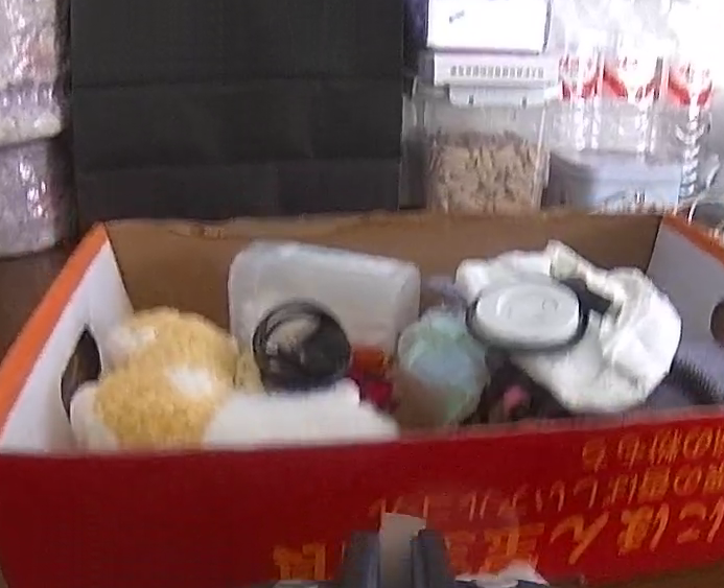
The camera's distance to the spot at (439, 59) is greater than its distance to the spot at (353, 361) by 20.9 cm.
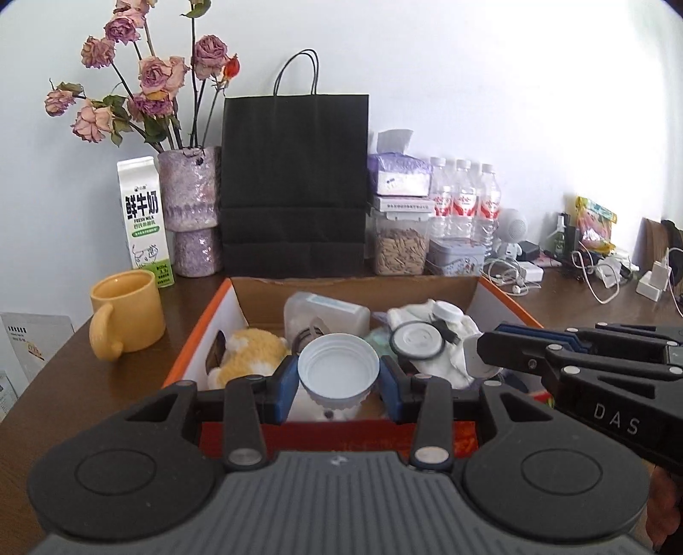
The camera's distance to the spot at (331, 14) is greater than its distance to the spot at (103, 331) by 20.8 cm.
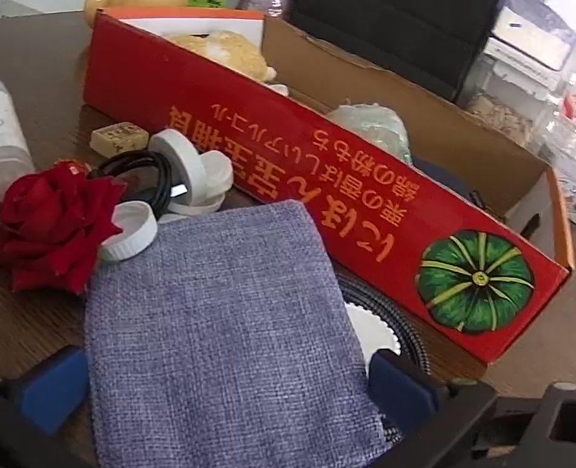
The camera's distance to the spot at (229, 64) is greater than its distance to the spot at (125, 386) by 19.6 cm.
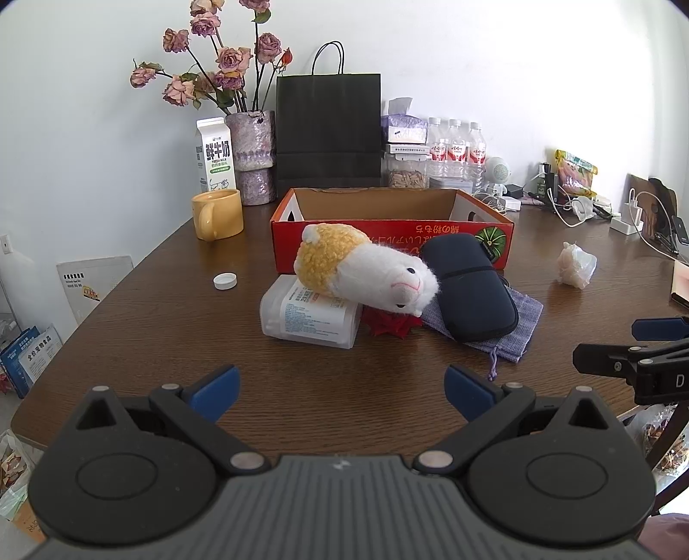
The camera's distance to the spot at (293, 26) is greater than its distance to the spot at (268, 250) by 14.6 cm.
